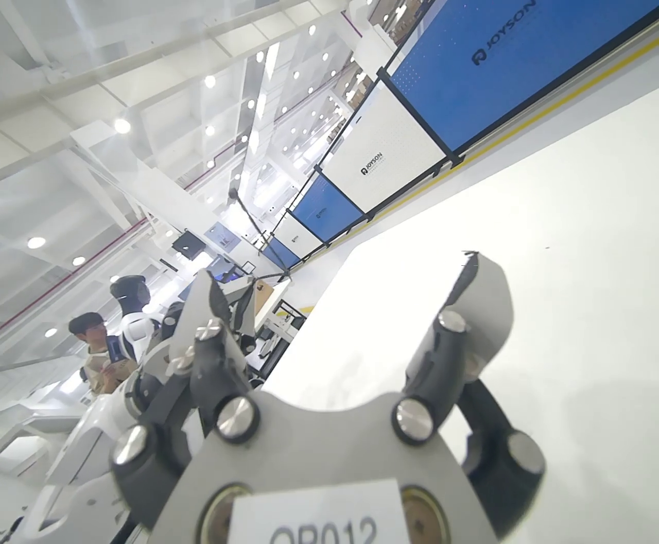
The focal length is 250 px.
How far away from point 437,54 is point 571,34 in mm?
788

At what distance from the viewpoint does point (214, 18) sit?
5050mm

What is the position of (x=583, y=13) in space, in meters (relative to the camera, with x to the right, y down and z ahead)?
(1.480, -1.478, 1.346)

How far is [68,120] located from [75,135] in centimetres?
27.7

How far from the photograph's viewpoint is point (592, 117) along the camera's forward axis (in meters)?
1.269

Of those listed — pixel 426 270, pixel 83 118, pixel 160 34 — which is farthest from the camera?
pixel 160 34

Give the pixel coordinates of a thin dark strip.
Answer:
(255, 222)

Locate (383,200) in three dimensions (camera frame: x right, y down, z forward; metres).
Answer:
(0.677, -0.819, 3.098)

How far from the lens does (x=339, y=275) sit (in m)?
0.742

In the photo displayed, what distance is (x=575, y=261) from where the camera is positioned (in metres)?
0.211

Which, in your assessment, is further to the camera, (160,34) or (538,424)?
(160,34)

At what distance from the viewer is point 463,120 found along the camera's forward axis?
2.052 meters

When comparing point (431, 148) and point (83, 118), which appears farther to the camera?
point (83, 118)

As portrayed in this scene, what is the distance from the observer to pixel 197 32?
4.912 m

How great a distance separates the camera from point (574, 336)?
0.177 meters

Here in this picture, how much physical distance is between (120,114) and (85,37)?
1.070 meters

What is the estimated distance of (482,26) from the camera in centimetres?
158.3

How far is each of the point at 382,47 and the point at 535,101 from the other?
7.968 metres
